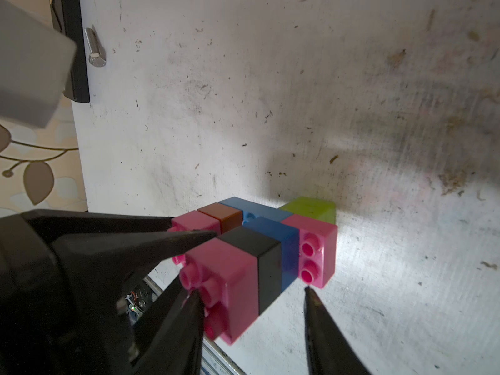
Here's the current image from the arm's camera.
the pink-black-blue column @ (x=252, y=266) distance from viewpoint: 97 millimeters
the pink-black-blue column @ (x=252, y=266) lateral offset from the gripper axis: Left 2 millimeters
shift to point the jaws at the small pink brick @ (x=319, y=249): Right 36 millimeters, up 0 millimeters
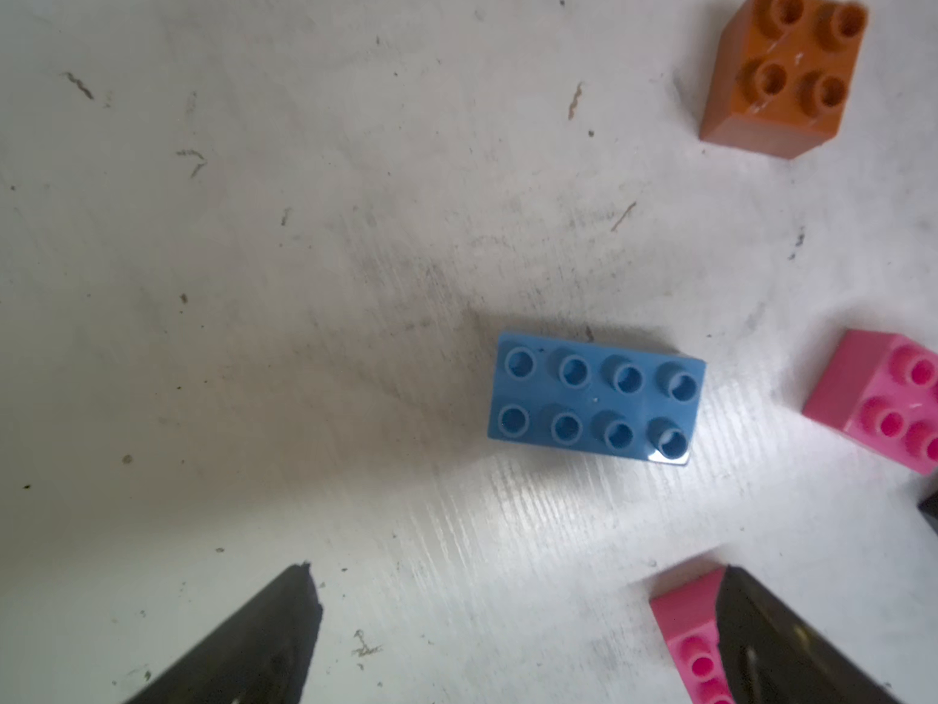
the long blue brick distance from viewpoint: 124 millimeters
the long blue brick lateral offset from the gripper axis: Right 25 millimeters
